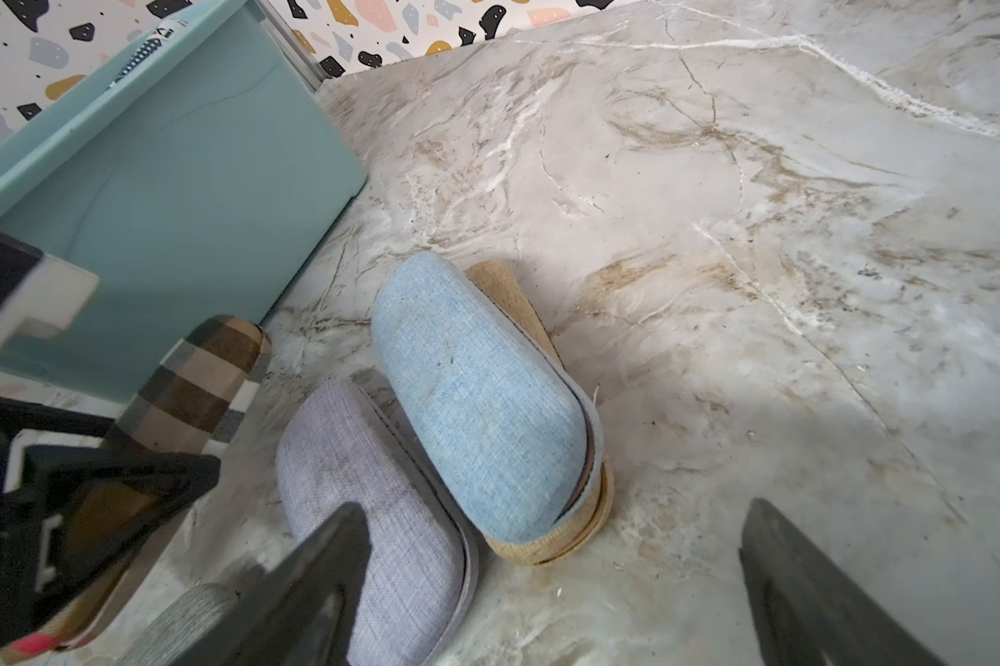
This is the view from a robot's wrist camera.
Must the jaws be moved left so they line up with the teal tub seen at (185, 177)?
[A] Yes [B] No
A
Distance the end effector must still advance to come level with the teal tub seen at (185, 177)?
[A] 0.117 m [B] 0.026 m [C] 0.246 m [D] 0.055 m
C
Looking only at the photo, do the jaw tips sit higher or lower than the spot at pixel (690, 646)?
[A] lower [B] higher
B
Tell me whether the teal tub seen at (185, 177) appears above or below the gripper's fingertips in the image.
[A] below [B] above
B
